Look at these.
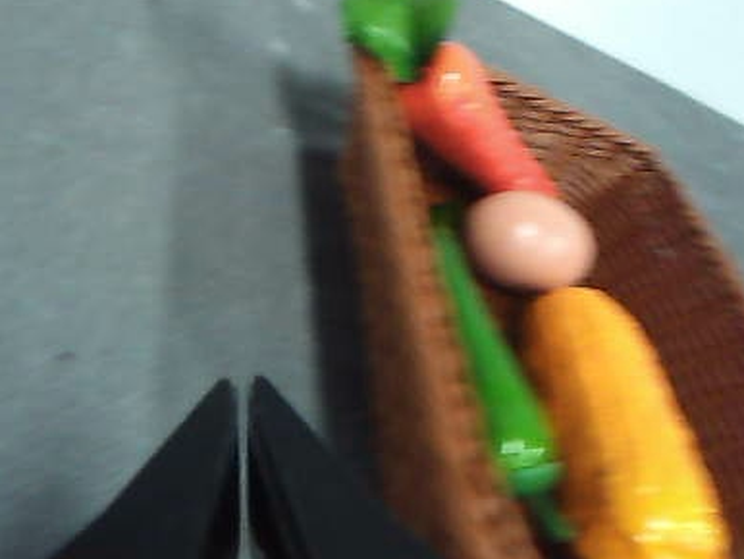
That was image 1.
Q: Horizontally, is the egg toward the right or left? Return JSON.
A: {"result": "right"}
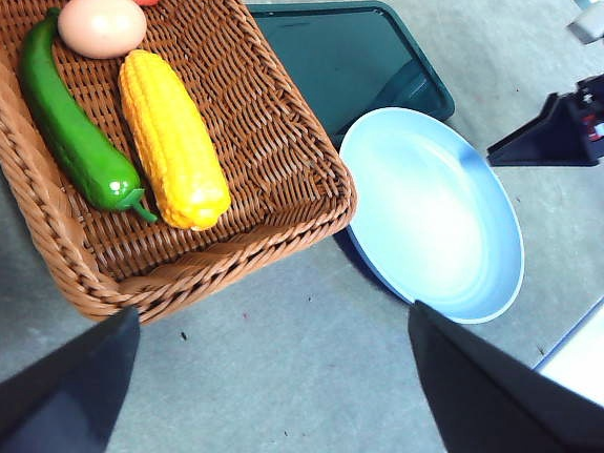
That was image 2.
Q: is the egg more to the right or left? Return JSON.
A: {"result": "left"}
